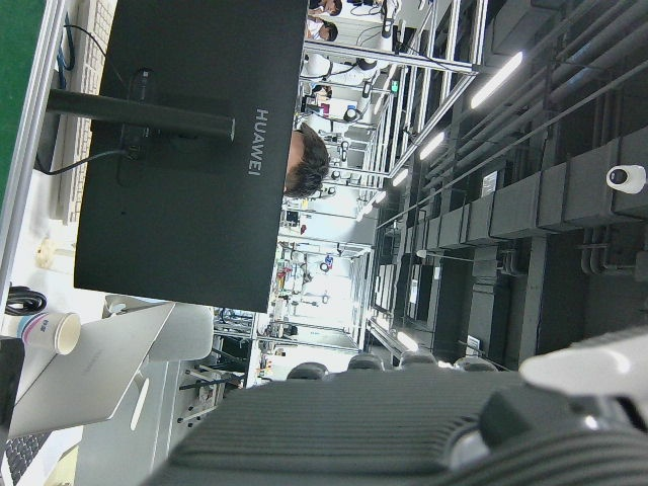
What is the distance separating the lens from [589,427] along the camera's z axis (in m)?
0.071

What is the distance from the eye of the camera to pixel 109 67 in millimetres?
745

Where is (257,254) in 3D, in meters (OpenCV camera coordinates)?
(-0.106, 0.013, 0.735)

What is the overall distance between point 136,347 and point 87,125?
1.334ft

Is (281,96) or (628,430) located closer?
(628,430)

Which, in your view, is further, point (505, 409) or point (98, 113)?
point (98, 113)

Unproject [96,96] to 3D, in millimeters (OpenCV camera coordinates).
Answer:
(-325, -213, 666)

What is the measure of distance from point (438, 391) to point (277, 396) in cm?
3.6

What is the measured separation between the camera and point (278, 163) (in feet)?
2.421

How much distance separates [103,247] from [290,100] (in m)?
0.374

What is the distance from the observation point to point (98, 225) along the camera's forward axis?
2.429 ft

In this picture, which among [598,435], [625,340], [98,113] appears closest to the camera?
[598,435]

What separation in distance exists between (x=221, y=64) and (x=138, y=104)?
0.492ft

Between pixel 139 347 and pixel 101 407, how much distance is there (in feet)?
0.411

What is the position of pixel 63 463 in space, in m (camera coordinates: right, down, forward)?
(-0.558, 0.461, 0.994)

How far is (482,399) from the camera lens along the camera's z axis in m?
0.104

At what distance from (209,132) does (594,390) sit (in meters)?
0.675

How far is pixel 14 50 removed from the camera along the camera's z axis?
0.345 metres

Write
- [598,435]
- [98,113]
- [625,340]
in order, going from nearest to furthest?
[598,435]
[625,340]
[98,113]

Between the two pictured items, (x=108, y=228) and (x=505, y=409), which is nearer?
(x=505, y=409)

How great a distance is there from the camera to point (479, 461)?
0.234 ft

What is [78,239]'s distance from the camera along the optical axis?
0.732 meters

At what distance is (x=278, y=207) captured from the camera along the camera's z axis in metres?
0.737
